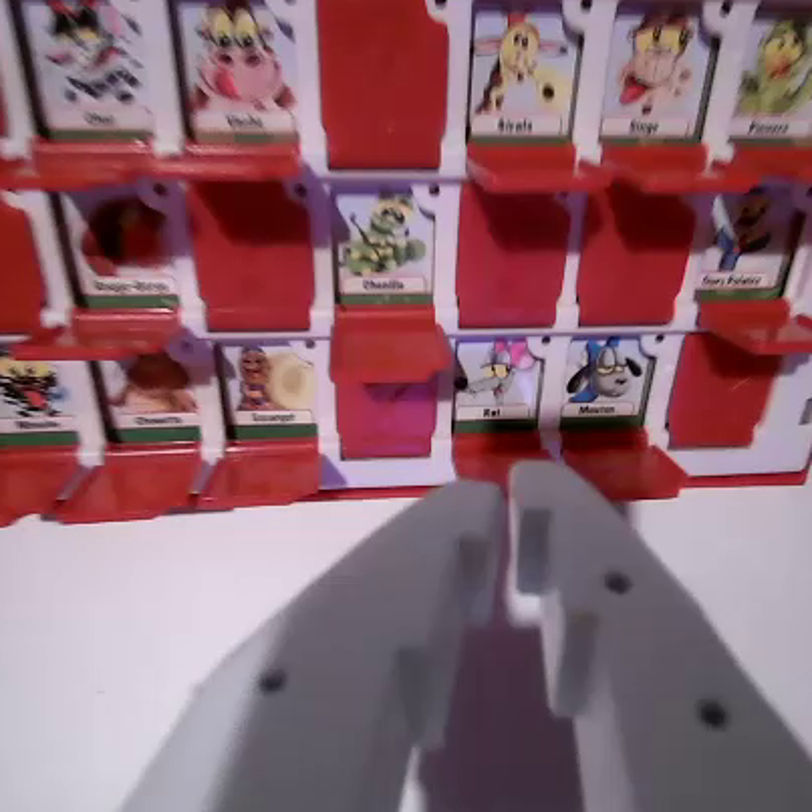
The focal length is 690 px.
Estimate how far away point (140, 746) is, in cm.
18.3
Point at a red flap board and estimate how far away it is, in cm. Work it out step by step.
Position in the image: (383, 49)
Edge pixels: (321, 75), (446, 75)
Apparent span = 446 − 321 = 125 px
Real span ≈ 2.7 cm
Distance = focal length × real span / apparent span = 690 × 2.7 / 125 = 14.9 cm
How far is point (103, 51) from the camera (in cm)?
14.9
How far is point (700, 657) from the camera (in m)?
0.079
